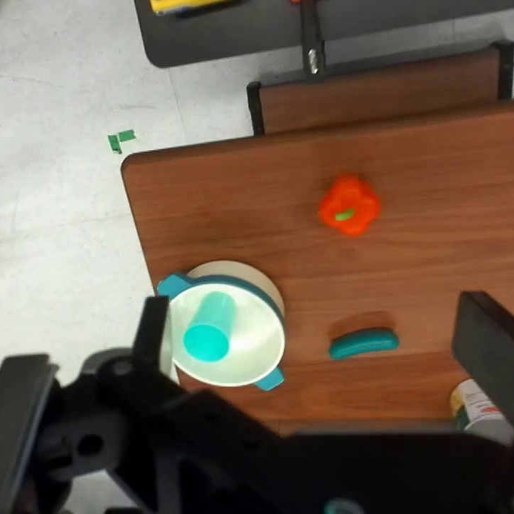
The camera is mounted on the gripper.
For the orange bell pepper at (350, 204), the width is 0.042m.
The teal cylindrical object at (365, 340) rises 0.021m from the table.
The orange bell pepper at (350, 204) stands 0.071m high.
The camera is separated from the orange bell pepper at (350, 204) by 0.429m.
